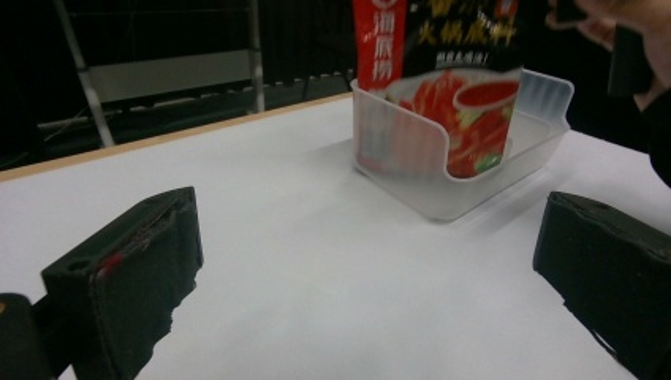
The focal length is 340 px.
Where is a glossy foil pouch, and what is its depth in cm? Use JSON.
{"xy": [440, 54], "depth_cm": 29.2}
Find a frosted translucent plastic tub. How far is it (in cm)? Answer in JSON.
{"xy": [401, 141], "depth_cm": 29.2}
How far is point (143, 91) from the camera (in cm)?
157.6
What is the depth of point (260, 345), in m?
0.20
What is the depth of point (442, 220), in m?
0.31
